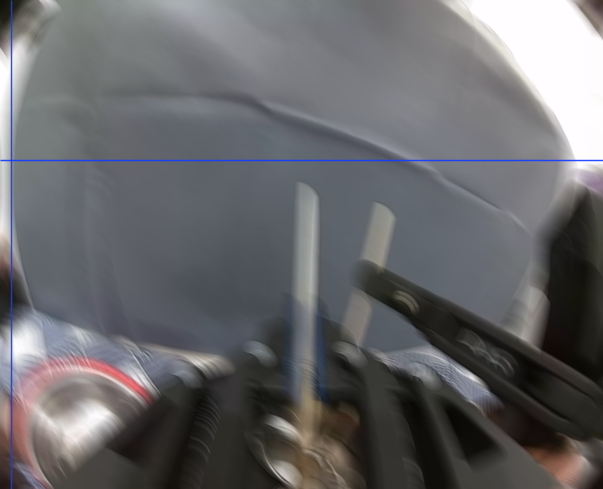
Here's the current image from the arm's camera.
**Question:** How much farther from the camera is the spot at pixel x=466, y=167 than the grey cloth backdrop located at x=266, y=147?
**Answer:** My estimate is 5.3 centimeters.

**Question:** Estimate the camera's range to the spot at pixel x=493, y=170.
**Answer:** Looks like 26.6 centimeters.

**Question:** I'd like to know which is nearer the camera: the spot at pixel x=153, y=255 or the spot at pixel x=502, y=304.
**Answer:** It's the spot at pixel x=153, y=255.

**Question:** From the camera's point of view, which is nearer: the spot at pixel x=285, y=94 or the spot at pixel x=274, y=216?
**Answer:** I'd say the spot at pixel x=285, y=94.

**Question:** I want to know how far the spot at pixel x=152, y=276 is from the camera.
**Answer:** Roughly 22.8 centimeters.

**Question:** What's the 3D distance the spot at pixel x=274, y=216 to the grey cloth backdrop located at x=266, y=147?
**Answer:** The distance is about 6.6 centimeters.

